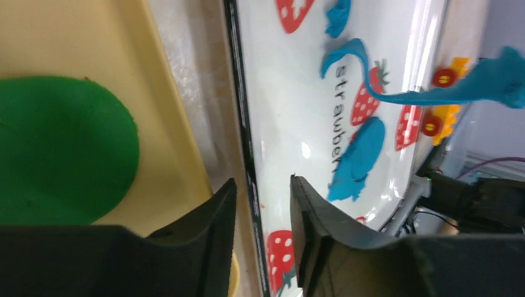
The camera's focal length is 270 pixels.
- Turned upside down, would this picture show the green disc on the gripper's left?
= no
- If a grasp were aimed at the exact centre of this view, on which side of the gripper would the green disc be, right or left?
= left
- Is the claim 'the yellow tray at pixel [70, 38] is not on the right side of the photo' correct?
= yes
